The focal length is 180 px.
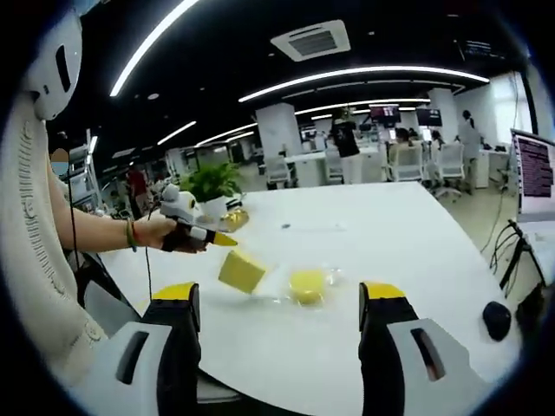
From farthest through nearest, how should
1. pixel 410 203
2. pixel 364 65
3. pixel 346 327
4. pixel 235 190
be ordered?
pixel 364 65 → pixel 235 190 → pixel 410 203 → pixel 346 327

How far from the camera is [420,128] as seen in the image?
2515mm

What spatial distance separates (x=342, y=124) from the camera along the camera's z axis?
101.49 inches

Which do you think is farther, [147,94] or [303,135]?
[303,135]

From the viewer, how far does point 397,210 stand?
655mm

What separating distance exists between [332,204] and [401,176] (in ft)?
6.73

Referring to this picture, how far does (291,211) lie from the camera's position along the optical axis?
0.91 metres

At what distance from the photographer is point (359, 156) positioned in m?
2.75

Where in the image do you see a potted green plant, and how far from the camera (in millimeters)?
[212, 184], 892 millimeters

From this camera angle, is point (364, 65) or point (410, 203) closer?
point (410, 203)

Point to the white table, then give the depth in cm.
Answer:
(408, 243), 43.7 cm

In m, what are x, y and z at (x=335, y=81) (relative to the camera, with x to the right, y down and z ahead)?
(1.620, -3.538, 4.220)

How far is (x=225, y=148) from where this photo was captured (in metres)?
5.43

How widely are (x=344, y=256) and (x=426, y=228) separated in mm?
326

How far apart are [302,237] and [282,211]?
0.32 m

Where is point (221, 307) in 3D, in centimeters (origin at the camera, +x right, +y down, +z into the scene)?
(-13.8, 24.7, 37.7)

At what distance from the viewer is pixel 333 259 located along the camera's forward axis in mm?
479

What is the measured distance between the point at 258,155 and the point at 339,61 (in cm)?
370.8

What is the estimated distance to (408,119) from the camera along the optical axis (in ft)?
14.80
